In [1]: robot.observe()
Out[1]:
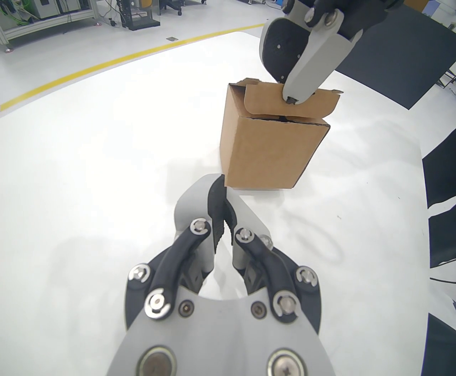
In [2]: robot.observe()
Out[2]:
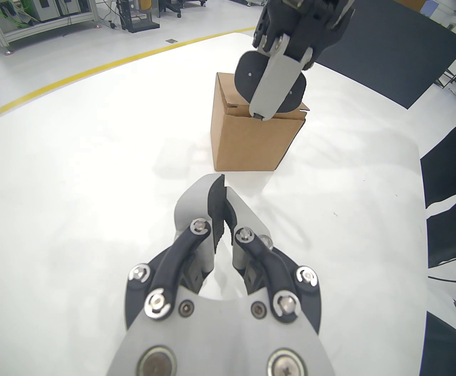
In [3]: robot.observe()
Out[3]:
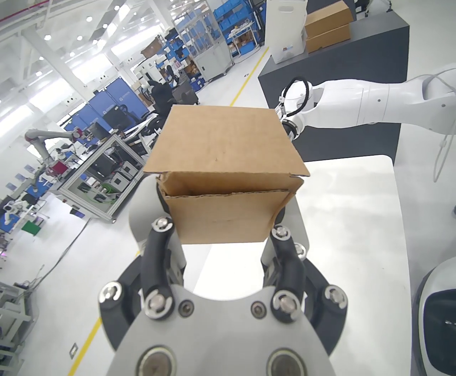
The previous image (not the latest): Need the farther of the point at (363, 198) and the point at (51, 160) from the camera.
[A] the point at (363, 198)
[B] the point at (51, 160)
A
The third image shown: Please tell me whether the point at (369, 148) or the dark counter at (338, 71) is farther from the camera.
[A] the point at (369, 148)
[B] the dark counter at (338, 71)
A
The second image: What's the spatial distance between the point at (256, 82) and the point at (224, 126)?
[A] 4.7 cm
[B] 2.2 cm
A
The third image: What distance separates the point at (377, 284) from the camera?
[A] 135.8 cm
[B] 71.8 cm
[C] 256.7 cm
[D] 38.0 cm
D
